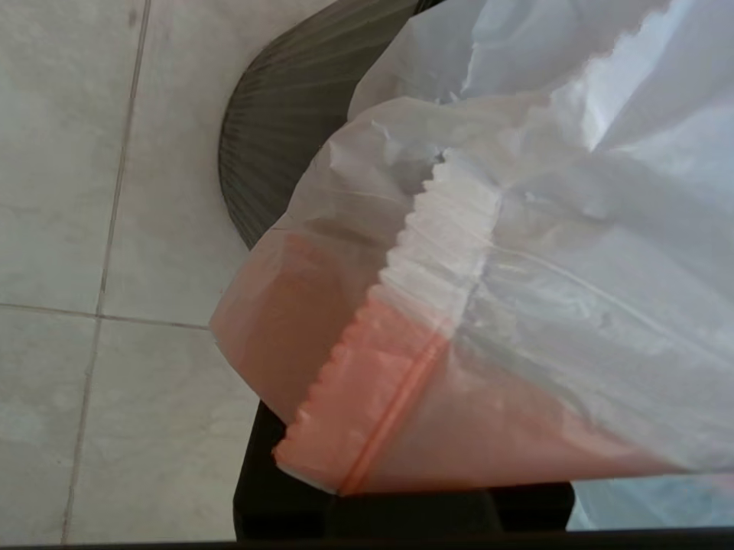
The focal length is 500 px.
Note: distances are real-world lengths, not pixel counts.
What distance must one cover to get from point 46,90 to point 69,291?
0.128 meters

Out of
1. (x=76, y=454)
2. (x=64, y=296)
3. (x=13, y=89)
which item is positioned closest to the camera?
(x=13, y=89)

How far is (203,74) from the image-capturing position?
0.313 metres

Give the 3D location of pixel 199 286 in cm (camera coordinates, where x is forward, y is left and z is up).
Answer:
(35.3, 12.3, -0.8)

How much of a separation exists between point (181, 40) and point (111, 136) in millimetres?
75

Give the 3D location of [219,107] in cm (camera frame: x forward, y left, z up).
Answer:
(32.3, 9.9, 11.2)

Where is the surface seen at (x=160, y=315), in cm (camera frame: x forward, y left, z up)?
(34.7, 15.0, -2.9)

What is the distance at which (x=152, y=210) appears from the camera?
0.324 m

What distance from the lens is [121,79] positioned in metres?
0.294

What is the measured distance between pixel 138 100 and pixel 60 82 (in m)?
0.044

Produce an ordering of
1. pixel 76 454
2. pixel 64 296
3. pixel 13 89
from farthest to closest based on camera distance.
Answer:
pixel 76 454, pixel 64 296, pixel 13 89

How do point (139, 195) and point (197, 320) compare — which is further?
point (197, 320)

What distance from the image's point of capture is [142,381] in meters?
0.356

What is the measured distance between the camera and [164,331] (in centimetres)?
35.1

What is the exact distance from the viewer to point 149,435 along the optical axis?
371 mm

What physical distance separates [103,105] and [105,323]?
147 mm

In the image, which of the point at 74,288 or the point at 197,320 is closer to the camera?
the point at 74,288

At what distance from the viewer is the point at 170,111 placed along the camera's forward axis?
1.021 ft

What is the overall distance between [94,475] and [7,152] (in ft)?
0.802

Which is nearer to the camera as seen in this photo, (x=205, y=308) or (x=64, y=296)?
(x=64, y=296)

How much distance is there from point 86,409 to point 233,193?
193 millimetres

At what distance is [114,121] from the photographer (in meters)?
0.299

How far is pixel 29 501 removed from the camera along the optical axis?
0.347 metres
